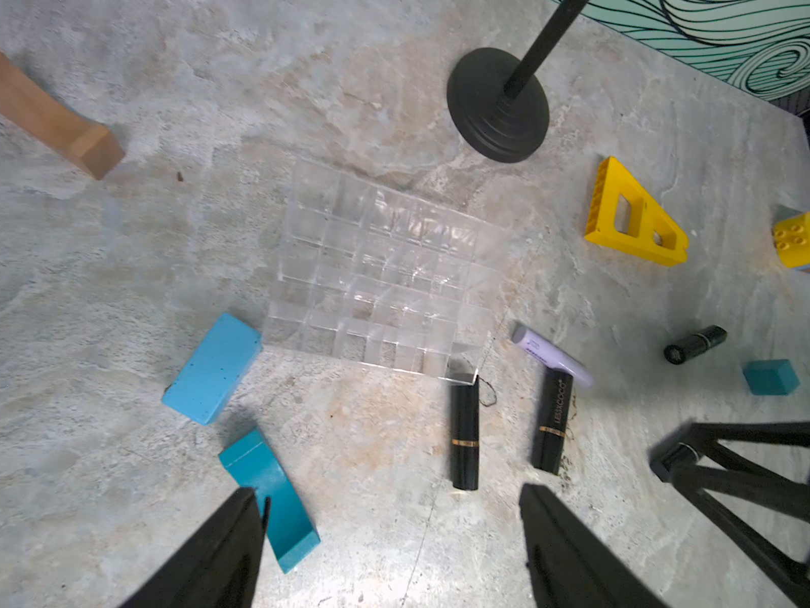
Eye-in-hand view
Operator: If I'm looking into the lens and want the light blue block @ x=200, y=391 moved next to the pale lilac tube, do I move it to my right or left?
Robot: left
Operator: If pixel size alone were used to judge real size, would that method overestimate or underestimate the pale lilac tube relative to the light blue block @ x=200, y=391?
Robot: underestimate
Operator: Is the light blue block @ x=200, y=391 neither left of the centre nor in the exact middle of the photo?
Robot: no
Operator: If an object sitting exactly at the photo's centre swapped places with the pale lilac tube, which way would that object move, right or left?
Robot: right
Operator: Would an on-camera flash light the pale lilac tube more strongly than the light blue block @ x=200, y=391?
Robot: no
